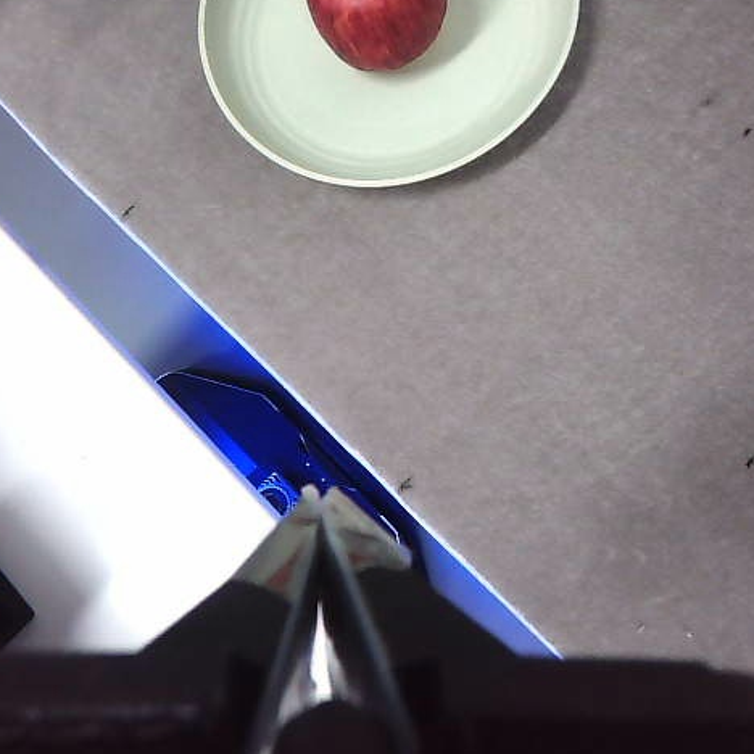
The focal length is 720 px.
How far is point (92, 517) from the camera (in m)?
0.391
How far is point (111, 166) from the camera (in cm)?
42.4
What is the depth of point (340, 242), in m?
0.397
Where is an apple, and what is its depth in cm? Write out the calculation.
Position in the image: (376, 20)
Edges: (318, 30), (439, 30)
Size in the image = 439 - 318 = 121 px
Real size: about 6.1 cm
Distance from the camera = focal length * real size / size in the image = 720 * 6.1 / 121 = 36.3 cm
